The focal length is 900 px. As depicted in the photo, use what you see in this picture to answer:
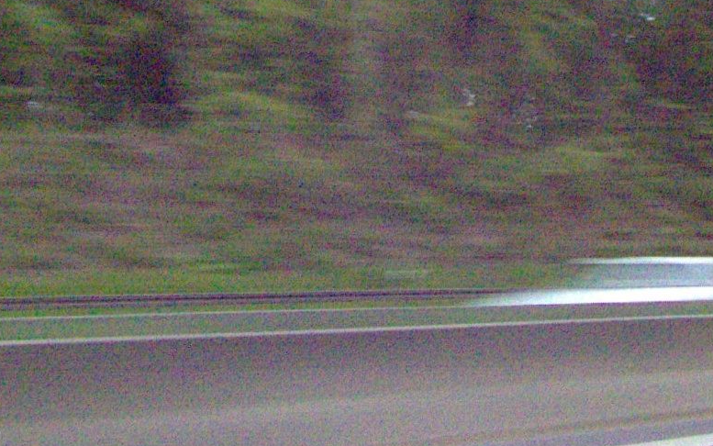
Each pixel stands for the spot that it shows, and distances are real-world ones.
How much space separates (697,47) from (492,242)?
70.2 ft

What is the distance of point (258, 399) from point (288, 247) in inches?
1034

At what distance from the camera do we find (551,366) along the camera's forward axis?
694cm

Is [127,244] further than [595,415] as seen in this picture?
Yes

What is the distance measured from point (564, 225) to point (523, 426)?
1330 inches

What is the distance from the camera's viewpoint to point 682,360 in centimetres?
762

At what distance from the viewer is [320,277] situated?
102 feet

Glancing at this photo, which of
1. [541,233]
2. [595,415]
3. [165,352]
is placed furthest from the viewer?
[541,233]

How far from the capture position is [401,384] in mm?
6344

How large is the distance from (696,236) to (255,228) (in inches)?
870

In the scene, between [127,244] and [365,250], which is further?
[365,250]

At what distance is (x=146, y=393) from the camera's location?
559cm

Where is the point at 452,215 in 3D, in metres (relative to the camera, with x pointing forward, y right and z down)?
(37.63, 4.08, -0.30)

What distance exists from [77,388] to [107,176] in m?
27.6

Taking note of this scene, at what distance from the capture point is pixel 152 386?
5584mm

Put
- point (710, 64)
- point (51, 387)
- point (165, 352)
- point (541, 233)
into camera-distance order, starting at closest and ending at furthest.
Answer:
1. point (51, 387)
2. point (165, 352)
3. point (541, 233)
4. point (710, 64)

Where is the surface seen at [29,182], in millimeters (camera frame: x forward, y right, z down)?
(31856, -11132, -1343)

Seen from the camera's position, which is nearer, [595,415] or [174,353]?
[174,353]

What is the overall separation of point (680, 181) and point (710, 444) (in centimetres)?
4324

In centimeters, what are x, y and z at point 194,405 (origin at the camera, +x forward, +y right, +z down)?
(571, -100, 109)

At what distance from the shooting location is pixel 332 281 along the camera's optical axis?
3083 centimetres

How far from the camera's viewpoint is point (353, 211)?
36593 mm

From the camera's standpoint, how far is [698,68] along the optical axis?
48732 mm
